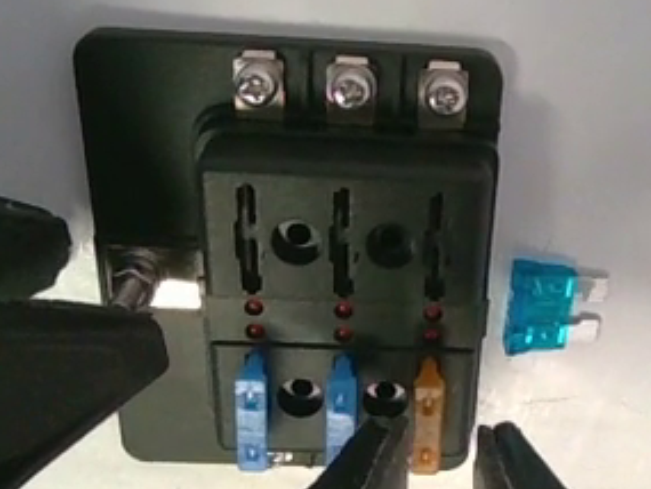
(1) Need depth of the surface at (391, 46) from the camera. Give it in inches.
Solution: roughly 6 inches
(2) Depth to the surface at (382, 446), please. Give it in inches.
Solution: roughly 5 inches
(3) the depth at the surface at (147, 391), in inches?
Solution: roughly 7 inches
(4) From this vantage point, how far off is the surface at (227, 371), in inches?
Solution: roughly 6 inches
